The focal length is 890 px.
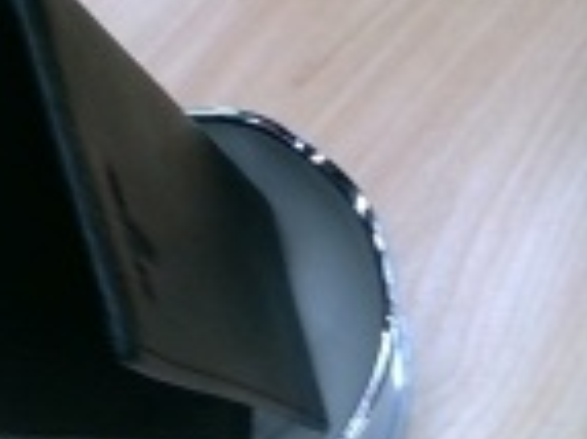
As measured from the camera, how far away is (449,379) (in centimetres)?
34.2

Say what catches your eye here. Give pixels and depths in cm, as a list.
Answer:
- black folded wallet [100,240]: 13.8 cm
- white round dish [367,383]: 27.3 cm

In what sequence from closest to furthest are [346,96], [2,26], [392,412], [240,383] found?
[2,26]
[240,383]
[392,412]
[346,96]

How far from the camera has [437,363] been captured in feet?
1.131

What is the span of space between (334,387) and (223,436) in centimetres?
4.1

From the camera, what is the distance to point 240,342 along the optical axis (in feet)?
0.679

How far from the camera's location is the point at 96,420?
0.664 ft

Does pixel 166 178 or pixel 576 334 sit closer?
pixel 166 178

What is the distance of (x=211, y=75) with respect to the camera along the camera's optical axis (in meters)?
0.417

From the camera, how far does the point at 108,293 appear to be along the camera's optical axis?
13.5 cm

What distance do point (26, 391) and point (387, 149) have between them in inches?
9.56

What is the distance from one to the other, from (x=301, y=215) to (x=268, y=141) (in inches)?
1.30

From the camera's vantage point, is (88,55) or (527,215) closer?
(88,55)

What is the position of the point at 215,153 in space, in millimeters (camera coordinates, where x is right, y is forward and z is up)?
(-24, 271, 20)

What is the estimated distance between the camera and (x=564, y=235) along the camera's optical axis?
0.364 meters

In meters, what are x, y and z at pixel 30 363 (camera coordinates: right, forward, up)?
(-0.053, 0.176, -0.029)

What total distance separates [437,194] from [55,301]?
223 millimetres

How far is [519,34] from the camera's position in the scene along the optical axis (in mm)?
411
